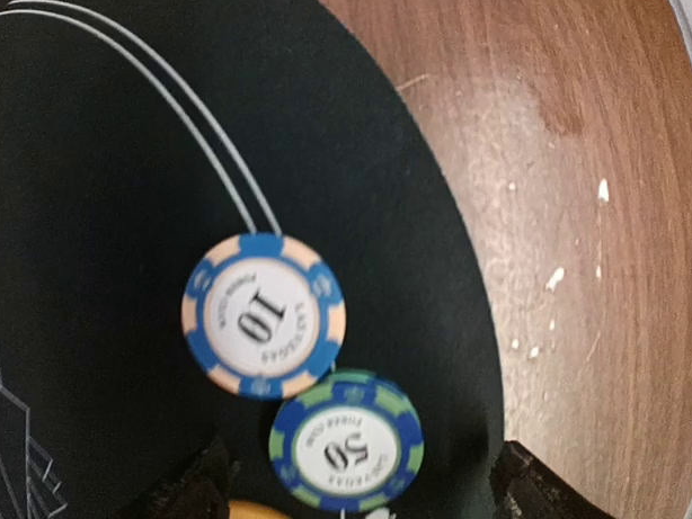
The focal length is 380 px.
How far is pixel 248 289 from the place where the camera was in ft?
0.28

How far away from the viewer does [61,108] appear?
0.311ft

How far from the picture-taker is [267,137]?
3.74 inches

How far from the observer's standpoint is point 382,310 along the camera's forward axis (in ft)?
0.32

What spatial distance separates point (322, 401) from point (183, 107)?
0.286ft

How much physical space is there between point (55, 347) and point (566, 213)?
16.5cm

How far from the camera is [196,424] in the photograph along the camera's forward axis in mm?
98

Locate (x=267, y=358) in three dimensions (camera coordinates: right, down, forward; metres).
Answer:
(-0.019, 0.023, 0.086)

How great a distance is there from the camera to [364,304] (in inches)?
3.79

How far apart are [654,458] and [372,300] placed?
5.26 inches

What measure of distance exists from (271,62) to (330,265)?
0.191 ft

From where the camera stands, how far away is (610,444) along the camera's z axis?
0.10 m

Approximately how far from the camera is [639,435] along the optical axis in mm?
100

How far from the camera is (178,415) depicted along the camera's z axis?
0.321 feet

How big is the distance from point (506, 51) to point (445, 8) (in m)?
0.02

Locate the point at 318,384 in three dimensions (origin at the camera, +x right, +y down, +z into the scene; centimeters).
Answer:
(-0.7, 3.0, 8.9)

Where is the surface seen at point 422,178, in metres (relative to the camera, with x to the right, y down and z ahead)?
(0.020, -0.021, 0.095)
